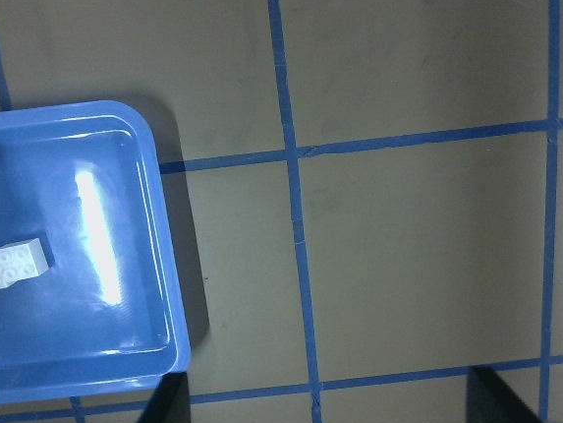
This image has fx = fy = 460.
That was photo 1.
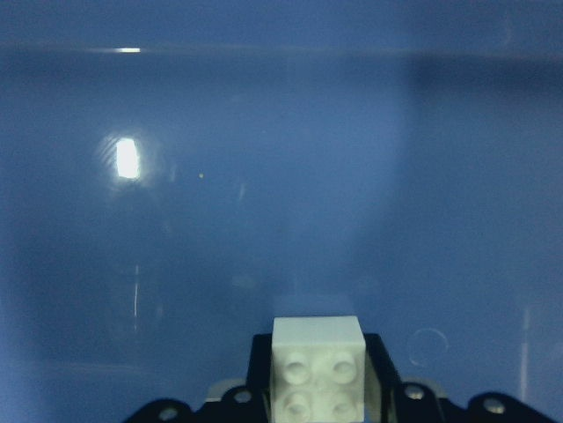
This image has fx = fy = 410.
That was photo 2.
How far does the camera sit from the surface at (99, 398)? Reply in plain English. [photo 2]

That's 16.3 cm.

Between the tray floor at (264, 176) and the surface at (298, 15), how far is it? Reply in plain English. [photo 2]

Looks like 5.3 cm.

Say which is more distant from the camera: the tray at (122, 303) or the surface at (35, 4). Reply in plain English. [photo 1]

That's the tray at (122, 303).

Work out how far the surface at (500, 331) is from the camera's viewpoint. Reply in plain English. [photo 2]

It's about 15.9 cm away.

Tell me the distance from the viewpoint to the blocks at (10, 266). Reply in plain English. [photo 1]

It's roughly 41.6 cm from the lens.

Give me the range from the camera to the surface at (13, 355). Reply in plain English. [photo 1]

Close to 45.9 cm.

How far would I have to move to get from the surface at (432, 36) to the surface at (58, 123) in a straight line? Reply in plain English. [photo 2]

About 12.7 cm, straight-line.

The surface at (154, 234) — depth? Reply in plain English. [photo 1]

That's 42.7 cm.

